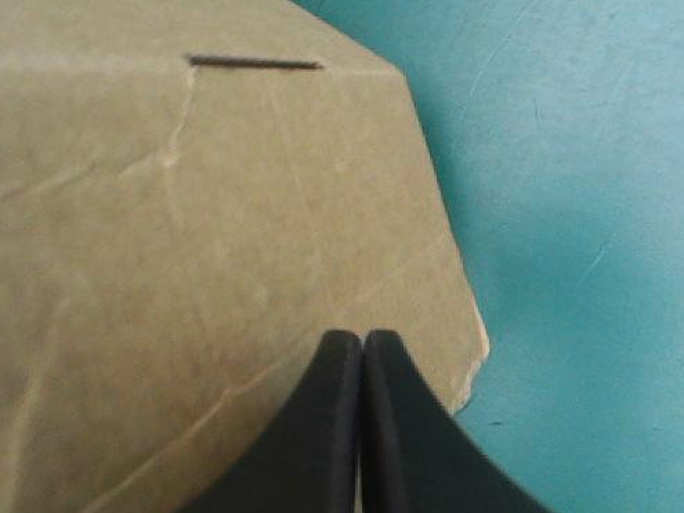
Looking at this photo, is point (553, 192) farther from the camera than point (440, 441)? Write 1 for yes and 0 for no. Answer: 1
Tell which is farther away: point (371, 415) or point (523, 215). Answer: point (523, 215)
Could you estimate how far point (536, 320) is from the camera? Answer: 0.260 m
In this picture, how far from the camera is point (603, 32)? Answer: 0.244 m
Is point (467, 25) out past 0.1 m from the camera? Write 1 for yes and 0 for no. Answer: 1
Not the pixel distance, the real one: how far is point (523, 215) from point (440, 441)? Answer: 0.186 m
